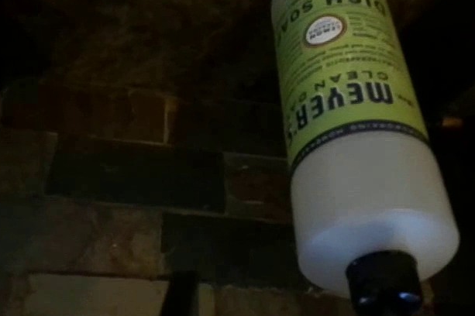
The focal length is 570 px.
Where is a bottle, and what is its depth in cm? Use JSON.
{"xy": [376, 227], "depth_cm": 20.6}
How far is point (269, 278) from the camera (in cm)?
31.0
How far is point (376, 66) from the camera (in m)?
0.24
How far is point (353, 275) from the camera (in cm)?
21.4
